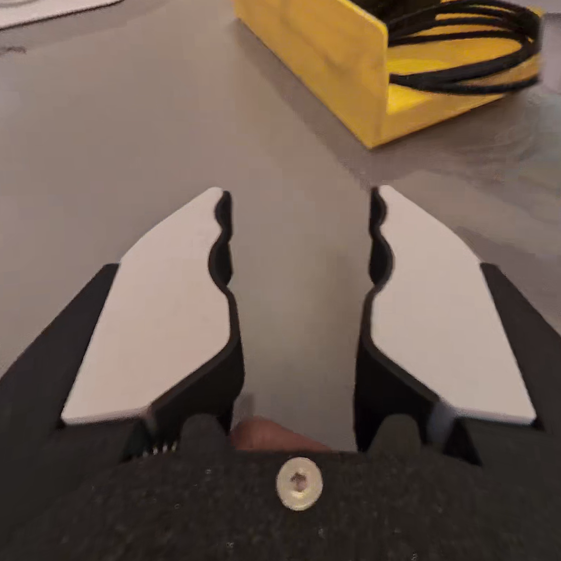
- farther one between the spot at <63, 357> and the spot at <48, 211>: spot at <48, 211>
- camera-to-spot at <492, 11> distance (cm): 30.9
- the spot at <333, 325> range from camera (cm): 22.2
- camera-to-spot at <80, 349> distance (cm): 7.7
